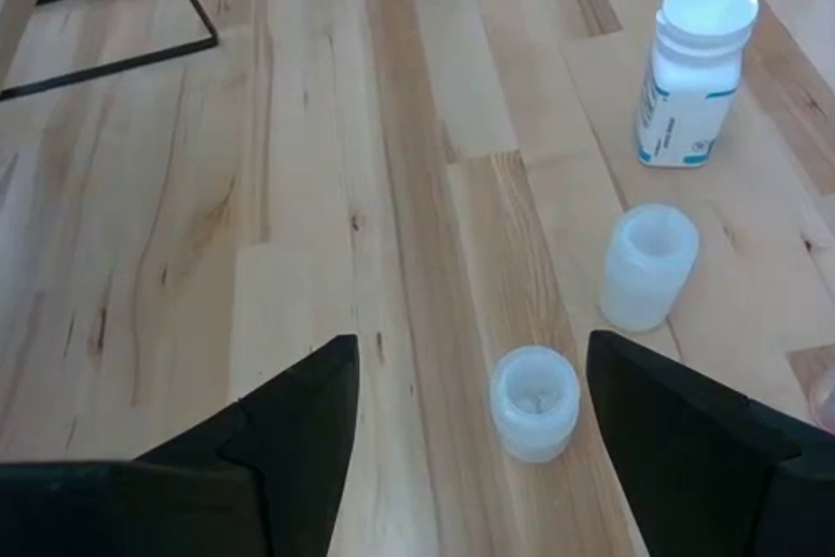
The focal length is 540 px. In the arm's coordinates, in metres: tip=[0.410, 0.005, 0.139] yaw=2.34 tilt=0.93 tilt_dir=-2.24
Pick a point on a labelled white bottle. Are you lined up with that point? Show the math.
Labelled white bottle: at (709, 9)
Going straight down, the gripper lands at: (507, 487)
Gap right in the image ≈ 0.107 m
Gap up in the image ≈ 0.175 m
Image right, in the arm's axes = (cos(yaw), sin(yaw)) = (cos(2.34), sin(2.34)) = (-0.696, 0.718)
Image up, in the arm's axes = (-sin(yaw), cos(yaw)) = (-0.718, -0.696)
Move = gap right × image right + gap up × image up = 0.107 × (-0.696, 0.718) + 0.175 × (-0.718, -0.696) = (-0.200, -0.045) m
Goal = tip + move = (0.410, 0.005) + (-0.200, -0.045) = (0.210, -0.040) m
Distance to move = √((-0.200)² + (-0.045)²) = 0.205 m
Lined up (within 0.02 m)? 0.205 ≥ 0.02, so no
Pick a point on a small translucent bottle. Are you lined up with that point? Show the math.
Small translucent bottle: at (651, 256)
Going straight down, the gripper lands at: (507, 487)
Gap right in the image ≈ 0.064 m
Gap up in the image ≈ 0.070 m
Image right, in the arm's axes = (cos(yaw), sin(yaw)) = (cos(2.34), sin(2.34)) = (-0.696, 0.718)
Image up, in the arm's axes = (-sin(yaw), cos(yaw)) = (-0.718, -0.696)
Move = gap right × image right + gap up × image up = 0.064 × (-0.696, 0.718) + 0.070 × (-0.718, -0.696) = (-0.095, -0.003) m
Goal = tip + move = (0.410, 0.005) + (-0.095, -0.003) = (0.315, 0.002) m
Distance to move = √((-0.095)² + (-0.003)²) = 0.095 m
Lined up (within 0.02 m)? 0.095 ≥ 0.02, so no
